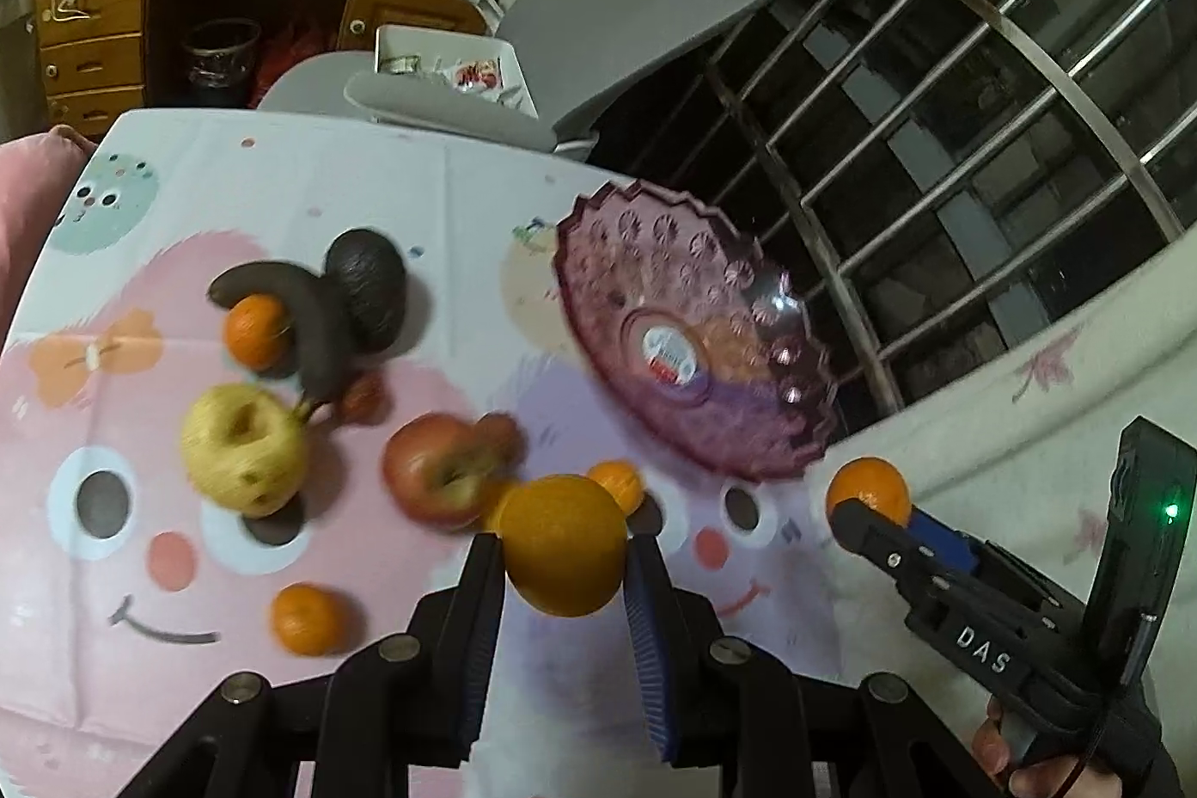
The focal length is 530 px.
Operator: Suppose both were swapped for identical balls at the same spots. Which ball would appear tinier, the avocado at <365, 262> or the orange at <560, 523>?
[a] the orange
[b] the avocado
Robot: b
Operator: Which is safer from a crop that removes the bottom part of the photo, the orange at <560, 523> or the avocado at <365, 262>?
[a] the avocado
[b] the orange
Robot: a
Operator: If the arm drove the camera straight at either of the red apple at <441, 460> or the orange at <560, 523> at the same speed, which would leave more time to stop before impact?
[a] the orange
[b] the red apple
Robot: b
